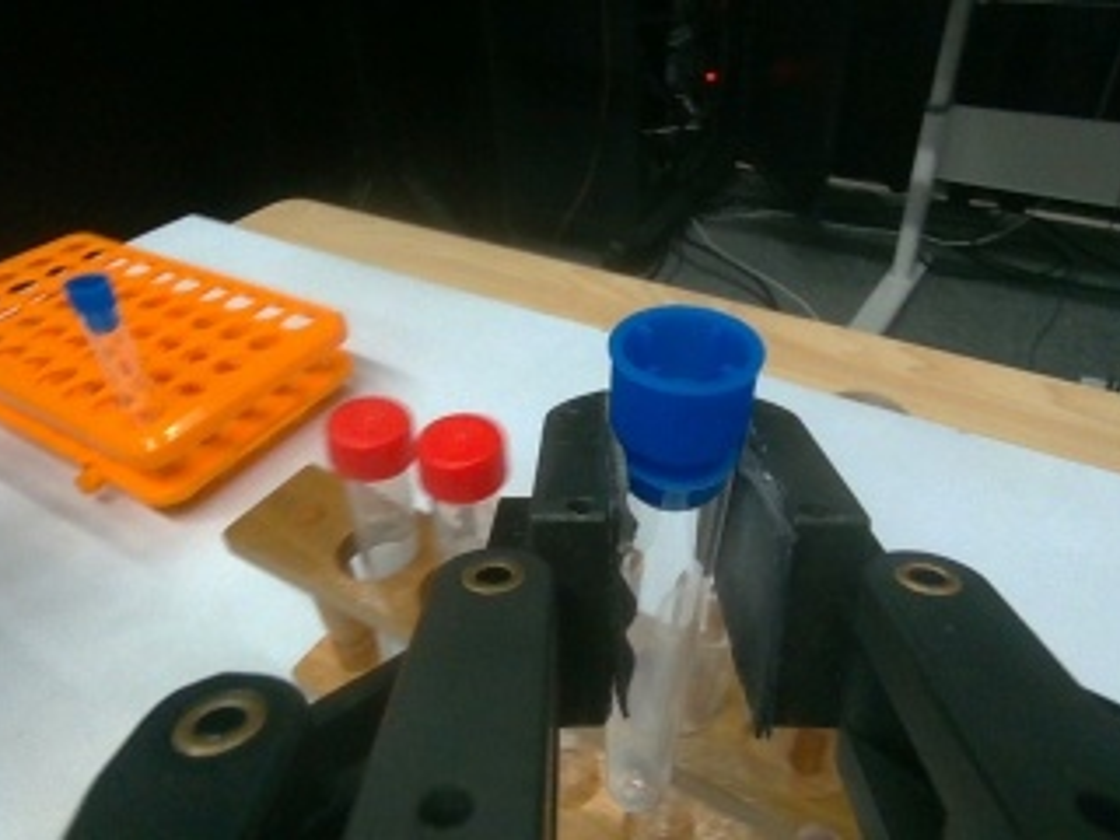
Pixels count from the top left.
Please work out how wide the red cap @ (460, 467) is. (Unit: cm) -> Roughly 1.8 centimeters.
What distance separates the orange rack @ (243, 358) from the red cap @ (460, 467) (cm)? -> Around 24.4 centimeters, point to point.
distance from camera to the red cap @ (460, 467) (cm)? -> The camera is 16.7 centimeters from the red cap @ (460, 467).
